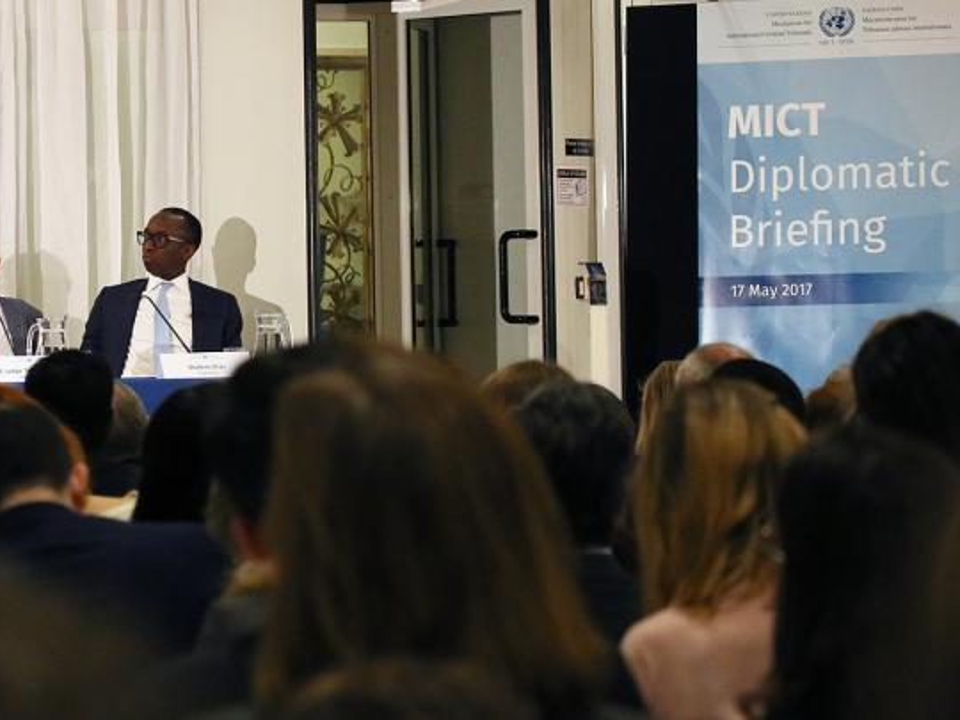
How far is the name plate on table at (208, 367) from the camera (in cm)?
1241.4
